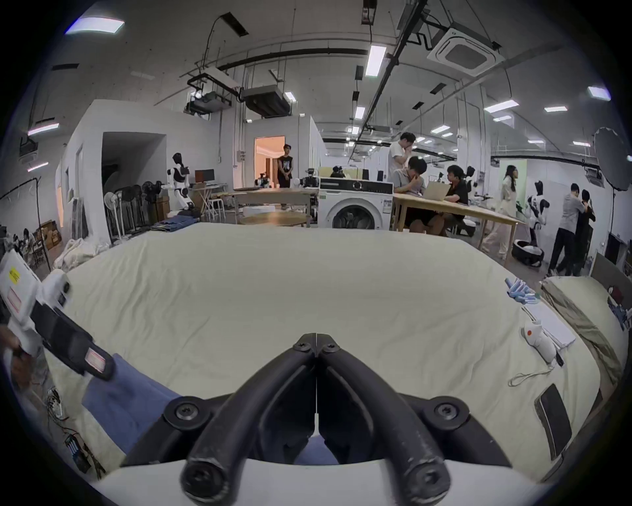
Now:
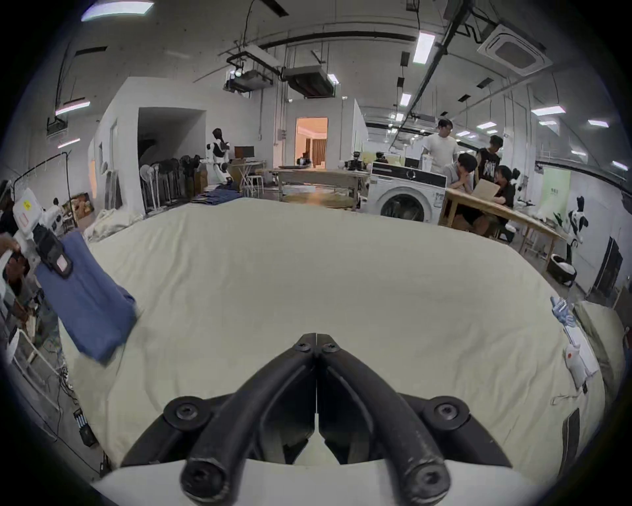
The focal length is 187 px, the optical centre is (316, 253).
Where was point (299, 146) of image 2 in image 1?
[258, 167]
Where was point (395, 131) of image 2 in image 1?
[352, 145]
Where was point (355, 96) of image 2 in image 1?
[312, 112]
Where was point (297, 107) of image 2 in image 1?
[255, 127]
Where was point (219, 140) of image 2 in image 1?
[179, 165]
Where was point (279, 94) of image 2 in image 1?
[237, 115]
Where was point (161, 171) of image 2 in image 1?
[124, 198]
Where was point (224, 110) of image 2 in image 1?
[185, 133]
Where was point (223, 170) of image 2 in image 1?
[184, 195]
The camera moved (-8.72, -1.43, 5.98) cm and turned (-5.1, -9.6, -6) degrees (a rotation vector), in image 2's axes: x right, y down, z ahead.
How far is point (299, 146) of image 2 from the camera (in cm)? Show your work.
Match in image 1: (258, 167)
Lens distortion: too large to triangulate
Estimated depth ≈ 600.9 cm
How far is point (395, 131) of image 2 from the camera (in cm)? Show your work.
Match in image 1: (352, 145)
Lens distortion: too large to triangulate
Estimated depth ≈ 624.3 cm
